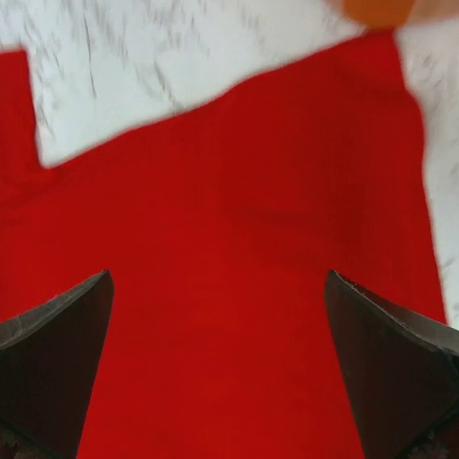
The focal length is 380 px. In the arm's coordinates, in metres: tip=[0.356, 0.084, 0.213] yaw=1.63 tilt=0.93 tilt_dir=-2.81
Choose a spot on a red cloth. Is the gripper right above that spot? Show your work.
Red cloth: pixel (218, 210)
Where the gripper would land: (292, 258)
Gap right in the picture: about -0.067 m
Gap up in the picture: about 0.042 m
Picture right, in the arm's axes = (cos(yaw), sin(yaw)) = (cos(1.63), sin(1.63)) = (-0.059, 0.998)
Picture up, in the arm's axes = (-sin(yaw), cos(yaw)) = (-0.998, -0.059)
Move = gap right * picture right + gap up * picture up = -0.067 * (-0.059, 0.998) + 0.042 * (-0.998, -0.059) = (-0.038, -0.069) m
Goal = tip + move = (0.356, 0.084) + (-0.038, -0.069) = (0.318, 0.015) m
Length of the move = sqrt((-0.038)^2 + (-0.069)^2) = 0.079 m
Lined up (within 0.02 m)? 0.079 >= 0.02, so no
